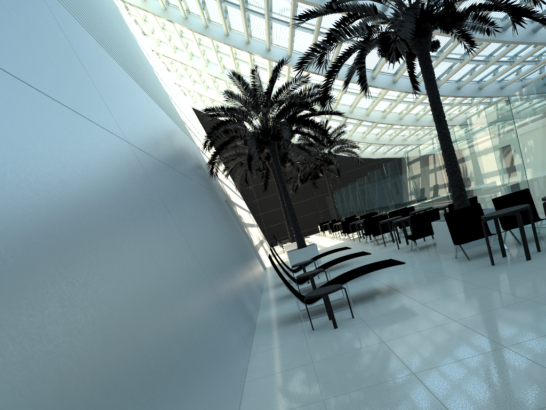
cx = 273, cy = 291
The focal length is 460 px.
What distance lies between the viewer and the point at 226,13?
1886cm

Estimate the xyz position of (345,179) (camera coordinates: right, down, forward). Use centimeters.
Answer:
(618, -950, 3950)

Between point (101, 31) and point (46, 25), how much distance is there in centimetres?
500

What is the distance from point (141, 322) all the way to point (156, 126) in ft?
25.7

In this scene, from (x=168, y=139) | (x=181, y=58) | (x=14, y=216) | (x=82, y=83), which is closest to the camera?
(x=14, y=216)

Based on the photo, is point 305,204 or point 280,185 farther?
point 305,204

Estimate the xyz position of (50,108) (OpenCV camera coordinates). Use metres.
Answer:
(-1.87, -1.54, 3.91)

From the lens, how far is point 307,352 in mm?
5666

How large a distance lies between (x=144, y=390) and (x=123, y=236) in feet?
5.44

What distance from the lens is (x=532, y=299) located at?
16.6 feet

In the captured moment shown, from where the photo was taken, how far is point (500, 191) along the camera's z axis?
34.3 feet

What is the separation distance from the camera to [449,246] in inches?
382

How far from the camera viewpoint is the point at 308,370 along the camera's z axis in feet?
16.4

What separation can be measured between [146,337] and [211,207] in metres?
8.98

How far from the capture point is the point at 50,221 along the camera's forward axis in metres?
2.79

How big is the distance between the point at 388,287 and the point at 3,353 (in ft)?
22.9

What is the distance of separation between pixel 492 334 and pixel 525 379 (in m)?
1.11

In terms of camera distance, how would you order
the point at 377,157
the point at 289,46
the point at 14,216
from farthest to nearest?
the point at 377,157, the point at 289,46, the point at 14,216

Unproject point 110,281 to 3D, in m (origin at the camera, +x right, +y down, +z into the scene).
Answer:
(-1.11, -0.07, 3.17)

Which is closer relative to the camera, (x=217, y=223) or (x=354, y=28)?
(x=354, y=28)

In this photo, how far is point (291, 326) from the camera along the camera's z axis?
7365mm

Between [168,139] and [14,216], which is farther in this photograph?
[168,139]

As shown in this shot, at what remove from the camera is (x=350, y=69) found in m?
11.2
